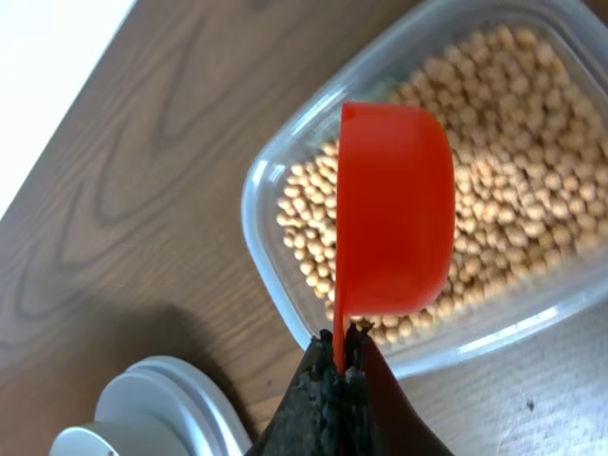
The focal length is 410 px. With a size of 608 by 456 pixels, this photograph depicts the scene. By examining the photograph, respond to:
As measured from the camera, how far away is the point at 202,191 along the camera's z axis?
315mm

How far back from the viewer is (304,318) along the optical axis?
0.19 m

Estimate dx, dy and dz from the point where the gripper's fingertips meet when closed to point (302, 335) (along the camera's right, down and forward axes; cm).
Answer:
(-0.7, 1.4, 9.1)

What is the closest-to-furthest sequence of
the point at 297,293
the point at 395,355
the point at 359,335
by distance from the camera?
the point at 359,335 < the point at 395,355 < the point at 297,293

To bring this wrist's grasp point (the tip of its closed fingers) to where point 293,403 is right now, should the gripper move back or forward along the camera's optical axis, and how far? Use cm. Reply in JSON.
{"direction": "back", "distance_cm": 2.7}

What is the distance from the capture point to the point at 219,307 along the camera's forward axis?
316mm

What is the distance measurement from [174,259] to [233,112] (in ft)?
0.42

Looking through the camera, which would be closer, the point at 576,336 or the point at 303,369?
the point at 303,369

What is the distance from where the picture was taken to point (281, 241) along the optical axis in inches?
7.89

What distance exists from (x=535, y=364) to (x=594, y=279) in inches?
3.48

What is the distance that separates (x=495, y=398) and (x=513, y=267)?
94mm

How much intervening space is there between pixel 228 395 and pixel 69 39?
30.9 centimetres

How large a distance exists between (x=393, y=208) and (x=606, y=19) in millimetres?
167

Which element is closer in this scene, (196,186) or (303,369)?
(303,369)

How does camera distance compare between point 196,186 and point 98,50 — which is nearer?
point 196,186

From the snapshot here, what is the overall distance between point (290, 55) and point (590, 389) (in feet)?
0.82

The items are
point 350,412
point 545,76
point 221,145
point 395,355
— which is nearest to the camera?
point 350,412

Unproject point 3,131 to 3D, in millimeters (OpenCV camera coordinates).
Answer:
(-270, -87, 385)

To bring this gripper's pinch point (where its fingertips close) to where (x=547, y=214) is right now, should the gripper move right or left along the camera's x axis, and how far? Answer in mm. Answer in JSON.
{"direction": "right", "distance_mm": 89}

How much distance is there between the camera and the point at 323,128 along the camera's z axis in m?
0.18

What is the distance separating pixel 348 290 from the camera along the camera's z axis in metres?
0.10

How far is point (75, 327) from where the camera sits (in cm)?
42.9

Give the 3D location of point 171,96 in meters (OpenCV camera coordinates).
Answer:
(-0.102, -0.102, 0.324)

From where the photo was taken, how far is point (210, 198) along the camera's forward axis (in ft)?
1.02

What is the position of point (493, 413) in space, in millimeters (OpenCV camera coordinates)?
(102, 100, 213)

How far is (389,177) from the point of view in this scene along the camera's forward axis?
0.302 feet

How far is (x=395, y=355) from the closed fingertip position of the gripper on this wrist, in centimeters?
8.4
